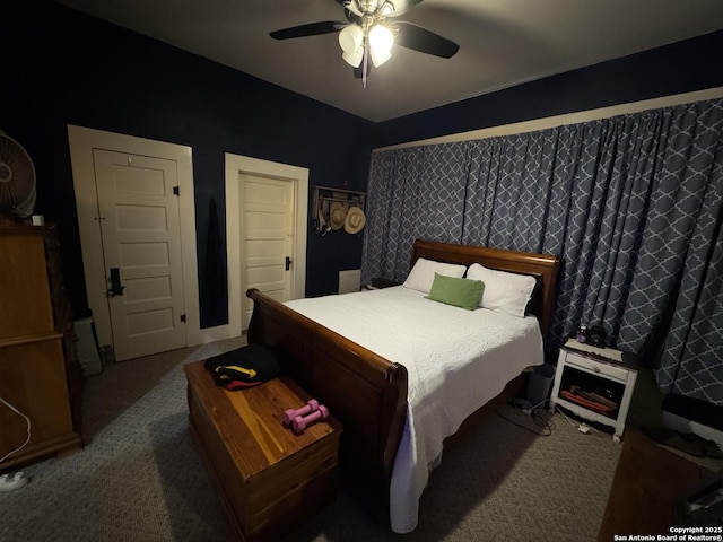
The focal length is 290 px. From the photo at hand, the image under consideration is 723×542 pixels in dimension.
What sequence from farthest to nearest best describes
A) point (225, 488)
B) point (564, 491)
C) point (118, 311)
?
point (118, 311), point (564, 491), point (225, 488)

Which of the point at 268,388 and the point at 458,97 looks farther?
the point at 458,97

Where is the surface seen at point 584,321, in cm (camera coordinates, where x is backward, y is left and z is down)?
(-235, -183, 41)

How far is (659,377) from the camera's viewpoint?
2020 mm

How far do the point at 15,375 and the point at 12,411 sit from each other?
195 millimetres

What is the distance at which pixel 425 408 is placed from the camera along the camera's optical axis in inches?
51.3

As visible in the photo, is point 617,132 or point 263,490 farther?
point 617,132

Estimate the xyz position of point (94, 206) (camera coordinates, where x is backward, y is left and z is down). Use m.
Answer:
(-2.30, 2.14, -0.52)

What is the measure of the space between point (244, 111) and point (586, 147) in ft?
10.1

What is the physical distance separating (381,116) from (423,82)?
42.0 inches

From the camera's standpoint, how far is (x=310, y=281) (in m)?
3.81

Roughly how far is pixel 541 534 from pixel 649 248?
195 cm

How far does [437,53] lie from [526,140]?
4.54 feet

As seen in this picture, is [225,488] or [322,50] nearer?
[225,488]

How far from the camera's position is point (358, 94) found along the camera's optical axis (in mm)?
3127

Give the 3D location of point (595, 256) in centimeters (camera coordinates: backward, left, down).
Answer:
(-228, -187, -11)

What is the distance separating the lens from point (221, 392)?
4.91ft

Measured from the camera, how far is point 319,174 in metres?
3.58

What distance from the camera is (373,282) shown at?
146 inches

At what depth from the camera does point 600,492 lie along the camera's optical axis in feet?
5.25

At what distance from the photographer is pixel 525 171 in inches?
103

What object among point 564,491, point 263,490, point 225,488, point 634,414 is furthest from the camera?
point 634,414

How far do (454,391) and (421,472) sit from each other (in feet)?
1.33
